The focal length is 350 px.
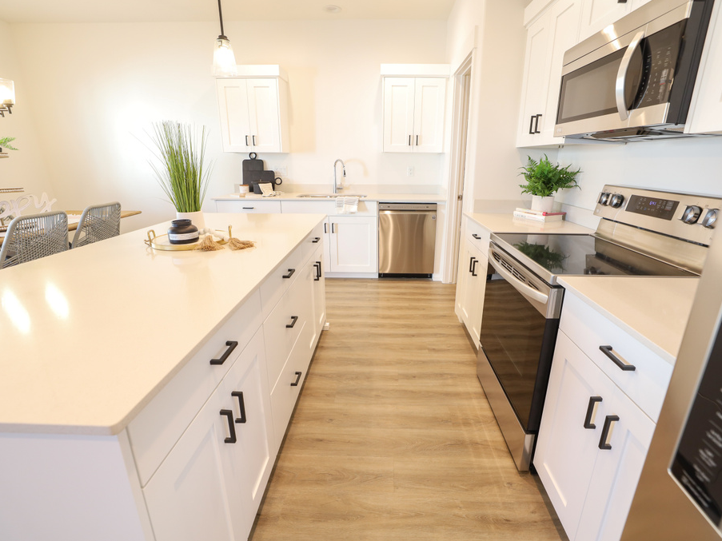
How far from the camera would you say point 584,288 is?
110cm

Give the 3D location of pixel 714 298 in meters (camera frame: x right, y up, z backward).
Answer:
(0.51, -0.04, -0.48)

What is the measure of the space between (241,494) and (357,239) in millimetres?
3005

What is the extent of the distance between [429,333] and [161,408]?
7.42 feet

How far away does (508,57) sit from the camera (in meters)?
2.38

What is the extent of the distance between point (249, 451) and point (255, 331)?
40 centimetres

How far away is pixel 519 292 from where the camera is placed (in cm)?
147

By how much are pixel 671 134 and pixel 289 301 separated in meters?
1.78

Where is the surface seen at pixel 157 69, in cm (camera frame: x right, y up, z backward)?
(-236, 235, -427)

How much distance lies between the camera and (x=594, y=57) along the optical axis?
4.86ft

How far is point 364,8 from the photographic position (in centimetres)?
359

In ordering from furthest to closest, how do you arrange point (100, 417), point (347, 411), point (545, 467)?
point (347, 411), point (545, 467), point (100, 417)

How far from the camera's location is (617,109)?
130 cm

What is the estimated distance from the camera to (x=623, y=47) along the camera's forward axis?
1292 mm

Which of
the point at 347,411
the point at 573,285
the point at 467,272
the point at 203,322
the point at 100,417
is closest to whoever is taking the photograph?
the point at 100,417

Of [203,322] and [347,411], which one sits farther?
[347,411]

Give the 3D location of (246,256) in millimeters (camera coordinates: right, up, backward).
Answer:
(-472, 56, -1508)

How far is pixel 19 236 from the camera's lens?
2.19 m

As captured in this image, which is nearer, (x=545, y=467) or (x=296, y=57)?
(x=545, y=467)

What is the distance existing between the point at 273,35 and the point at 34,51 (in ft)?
9.40

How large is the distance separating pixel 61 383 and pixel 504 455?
1.68 m

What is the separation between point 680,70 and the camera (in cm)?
108

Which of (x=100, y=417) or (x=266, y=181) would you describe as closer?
(x=100, y=417)
